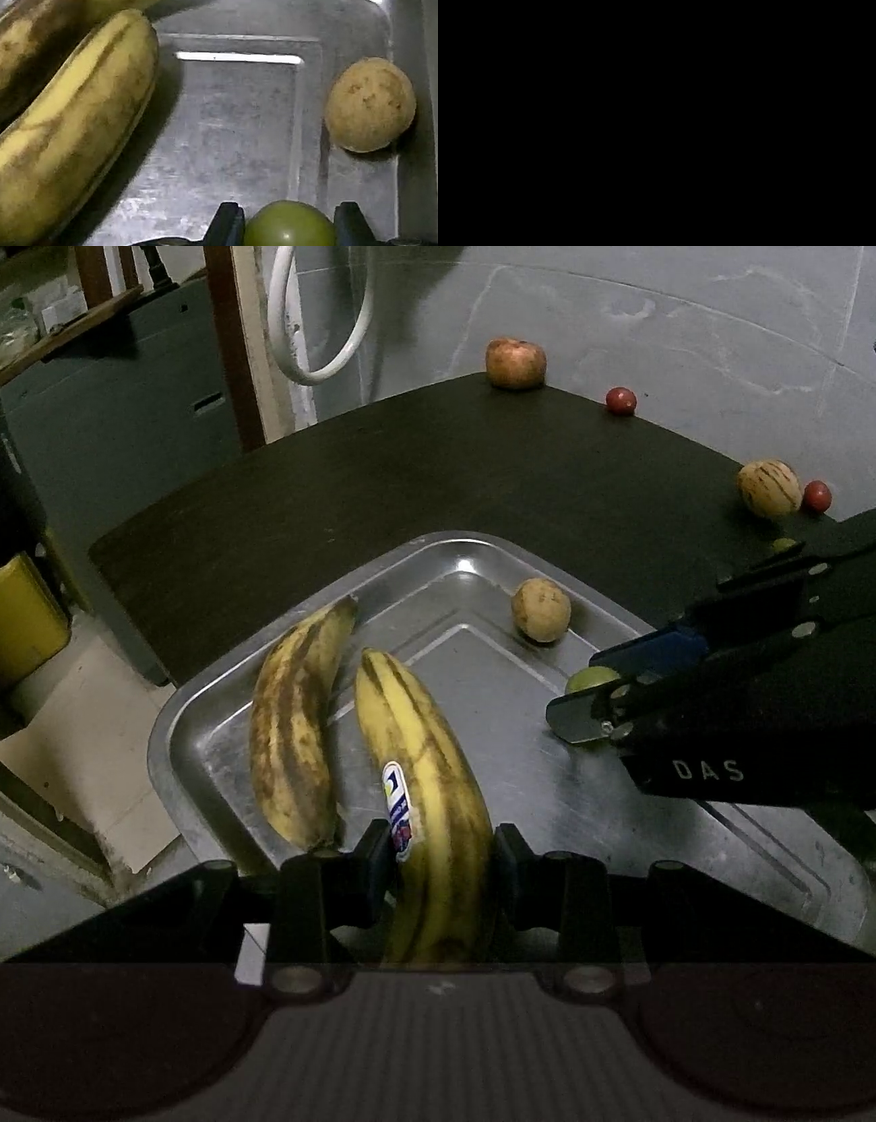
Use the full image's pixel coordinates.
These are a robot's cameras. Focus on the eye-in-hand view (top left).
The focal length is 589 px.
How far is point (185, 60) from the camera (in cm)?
21.4
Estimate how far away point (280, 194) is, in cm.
18.2
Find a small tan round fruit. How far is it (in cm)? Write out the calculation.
Position in the image: (370, 103)
Edge pixels: (324, 119), (414, 91)
Size in the image = √((414 - 324)² + (119 - 91)²) = 94 px
Physical size ≈ 2.9 cm
Distance from the camera = focal length · physical size / size in the image = 589 · 2.9 / 94 = 18.2 cm
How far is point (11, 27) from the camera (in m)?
0.19
